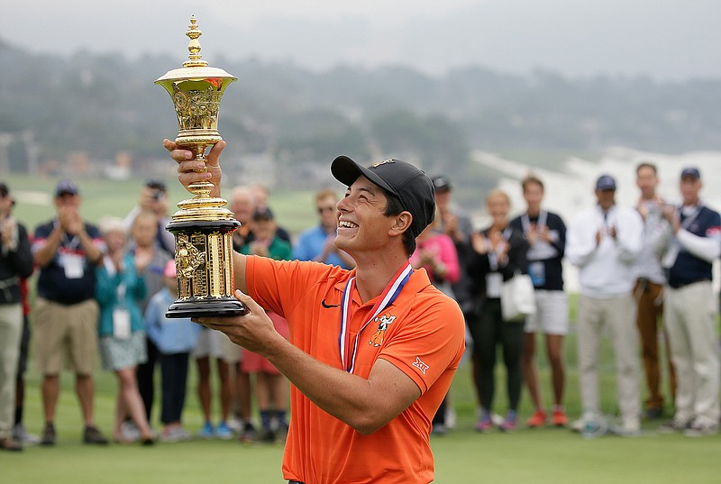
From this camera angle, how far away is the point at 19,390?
1912cm

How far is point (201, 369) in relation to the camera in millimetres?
20922

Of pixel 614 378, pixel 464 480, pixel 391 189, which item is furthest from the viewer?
pixel 614 378

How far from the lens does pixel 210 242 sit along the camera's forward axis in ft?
23.3

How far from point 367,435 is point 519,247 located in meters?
13.6

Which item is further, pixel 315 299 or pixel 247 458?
pixel 247 458

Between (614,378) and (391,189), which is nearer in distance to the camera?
(391,189)

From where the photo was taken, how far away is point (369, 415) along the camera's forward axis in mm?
6855

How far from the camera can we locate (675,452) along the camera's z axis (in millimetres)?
18062

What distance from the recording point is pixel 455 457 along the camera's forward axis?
17.9m

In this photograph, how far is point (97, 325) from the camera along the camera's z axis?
19875 millimetres

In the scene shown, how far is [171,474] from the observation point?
1641cm

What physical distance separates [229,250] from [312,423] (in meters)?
0.69

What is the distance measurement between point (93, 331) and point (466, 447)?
11.9 ft

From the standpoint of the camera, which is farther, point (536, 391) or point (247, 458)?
point (536, 391)

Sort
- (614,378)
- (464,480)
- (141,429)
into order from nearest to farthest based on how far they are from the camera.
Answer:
1. (464,480)
2. (141,429)
3. (614,378)

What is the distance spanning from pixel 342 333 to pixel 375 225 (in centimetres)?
43

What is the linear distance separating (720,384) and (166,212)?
744 cm

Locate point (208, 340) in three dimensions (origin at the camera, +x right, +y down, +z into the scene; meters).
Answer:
(-1.49, 0.97, 20.64)

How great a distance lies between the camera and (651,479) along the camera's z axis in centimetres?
1617

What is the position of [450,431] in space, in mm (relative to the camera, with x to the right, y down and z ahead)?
(892, 1882, 20891)

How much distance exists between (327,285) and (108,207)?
6313 cm

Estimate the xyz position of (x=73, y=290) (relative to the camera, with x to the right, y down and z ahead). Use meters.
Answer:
(-2.60, 0.44, 19.05)
